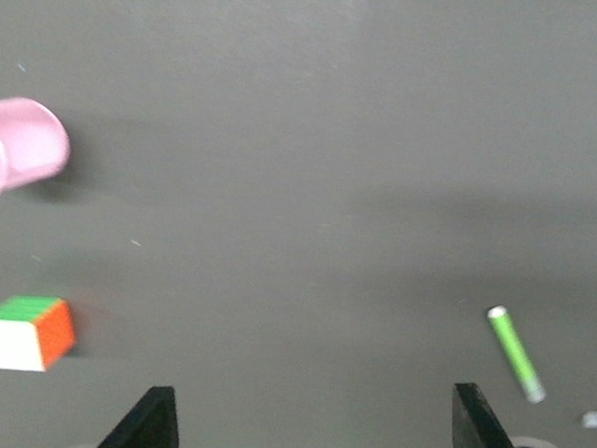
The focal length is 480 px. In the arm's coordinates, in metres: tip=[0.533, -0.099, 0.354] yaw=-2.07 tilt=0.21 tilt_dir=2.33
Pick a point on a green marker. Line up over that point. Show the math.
Green marker: pixel (498, 316)
Going straight down, the gripper lands at: (358, 197)
Error right in the image ~ 0.153 m
Error up in the image ~ -0.134 m
Image right, in the arm's axes = (cos(yaw), sin(yaw)) = (cos(-2.07), sin(-2.07)) = (-0.479, -0.878)
Image up, in the arm's axes = (-sin(yaw), cos(yaw)) = (0.878, -0.479)
Move = error right * image right + error up * image up = 0.153 * (-0.479, -0.878) + (-0.134) * (0.878, -0.479) = (-0.191, -0.070) m
Goal = tip + move = (0.533, -0.099) + (-0.191, -0.070) = (0.342, -0.169) m
Distance to move = sqrt((-0.191)**2 + (-0.070)**2) = 0.203 m
Lined up before the move (within 0.02 m)? 0.203 >= 0.02, so no
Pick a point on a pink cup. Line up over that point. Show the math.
Pink cup: pixel (9, 142)
Going straight down, the gripper lands at: (358, 197)
Error right in the image ~ -0.311 m
Error up in the image ~ 0.071 m
Image right, in the arm's axes = (cos(yaw), sin(yaw)) = (cos(-2.07), sin(-2.07)) = (-0.479, -0.878)
Image up, in the arm's axes = (-sin(yaw), cos(yaw)) = (0.878, -0.479)
Move = error right * image right + error up * image up = -0.311 * (-0.479, -0.878) + 0.071 * (0.878, -0.479) = (0.211, 0.239) m
Goal = tip + move = (0.533, -0.099) + (0.211, 0.239) = (0.744, 0.140) m
Distance to move = sqrt(0.211**2 + 0.239**2) = 0.319 m
Lined up before the move (within 0.02 m)? 0.319 >= 0.02, so no
